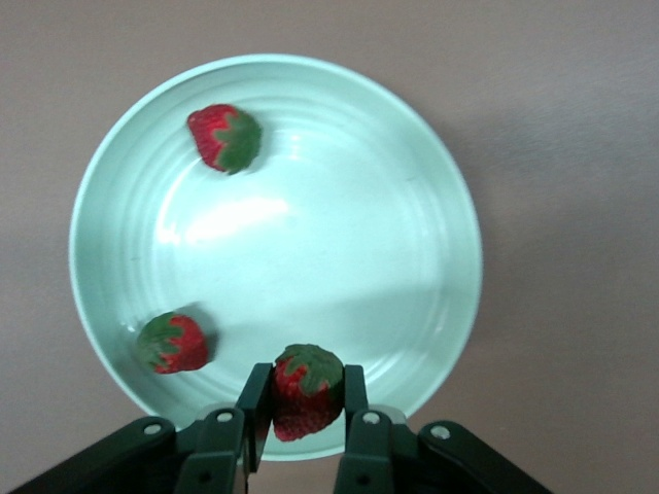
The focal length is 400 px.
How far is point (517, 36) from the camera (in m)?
0.195
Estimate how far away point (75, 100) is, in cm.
20.8
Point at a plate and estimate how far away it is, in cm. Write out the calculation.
Location: (340, 246)
Opposite edges: (70, 249), (476, 227)
Size in pixels = √((476 - 70)² + (249 - 227)²) = 407 px
Actual size ≈ 19.5 cm
Depth = focal length · actual size / size in pixels = 400 · 19.5 / 407 = 19.2 cm
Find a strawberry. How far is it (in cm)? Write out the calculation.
Location: (224, 133)
Opposite edges: (215, 104), (241, 169)
Size in pixels = √((241 - 215)² + (169 - 104)²) = 70 px
Actual size ≈ 3.1 cm
Depth = focal length · actual size / size in pixels = 400 · 3.1 / 70 = 17.7 cm
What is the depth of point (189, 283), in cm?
21.6
